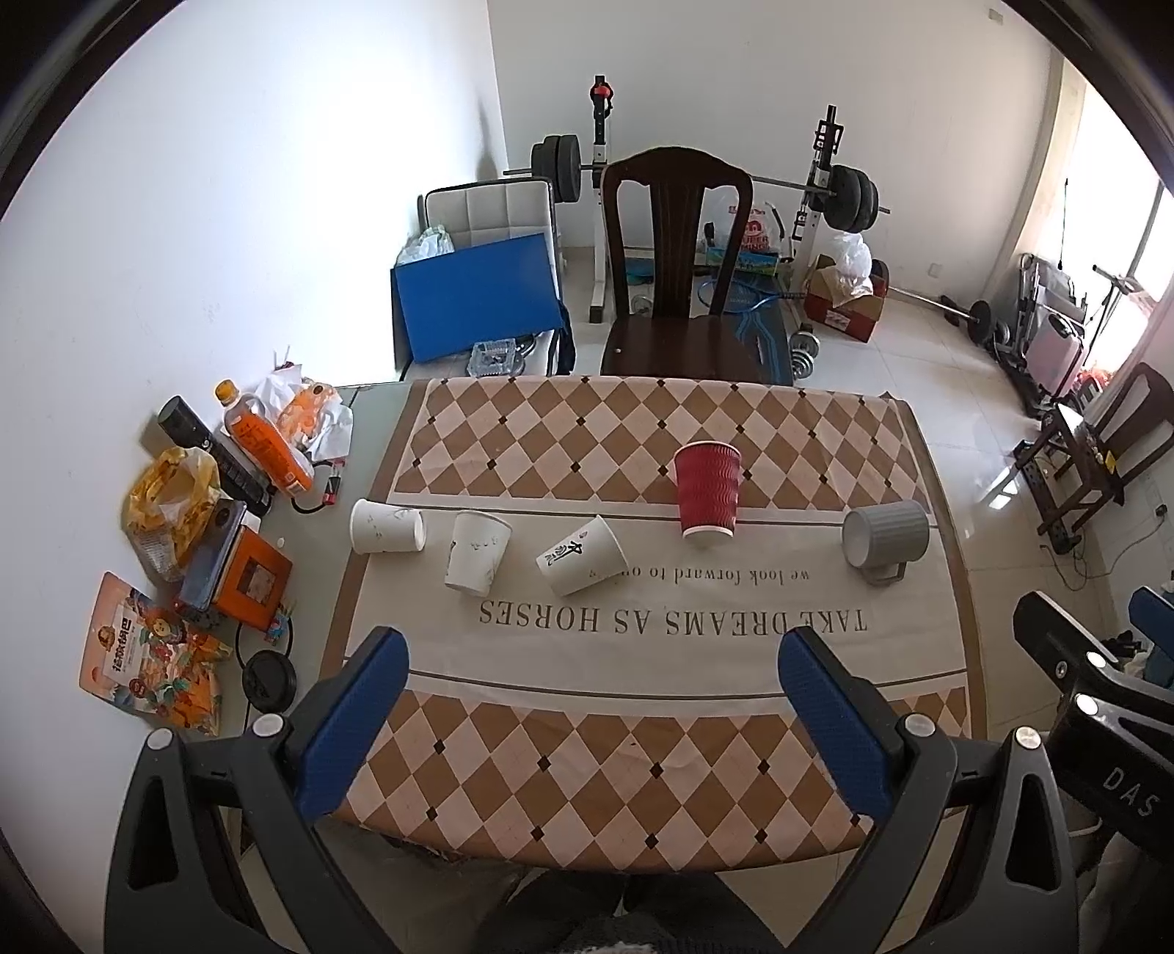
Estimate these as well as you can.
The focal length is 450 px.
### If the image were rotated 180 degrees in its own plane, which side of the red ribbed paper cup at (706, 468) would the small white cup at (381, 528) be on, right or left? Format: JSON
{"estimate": "right"}

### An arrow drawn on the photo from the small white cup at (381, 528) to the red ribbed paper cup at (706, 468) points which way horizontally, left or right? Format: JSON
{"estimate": "right"}

